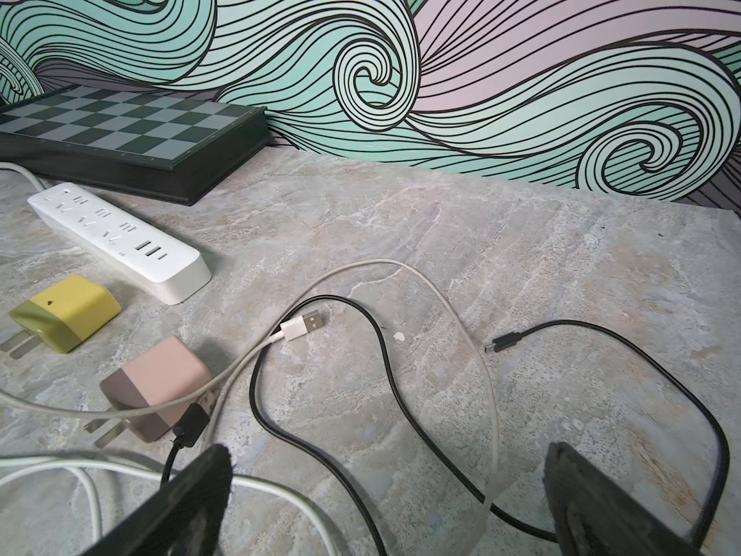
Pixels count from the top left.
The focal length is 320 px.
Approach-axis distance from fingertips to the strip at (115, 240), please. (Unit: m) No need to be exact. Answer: 0.19 metres
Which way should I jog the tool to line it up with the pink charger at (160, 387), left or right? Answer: left
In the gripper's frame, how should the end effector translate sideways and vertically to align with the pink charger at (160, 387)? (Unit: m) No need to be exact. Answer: 0.13 metres left; 0.05 metres down
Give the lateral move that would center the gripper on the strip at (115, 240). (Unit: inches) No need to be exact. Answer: 9 inches left
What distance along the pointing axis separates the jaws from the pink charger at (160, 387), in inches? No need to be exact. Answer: 3 inches
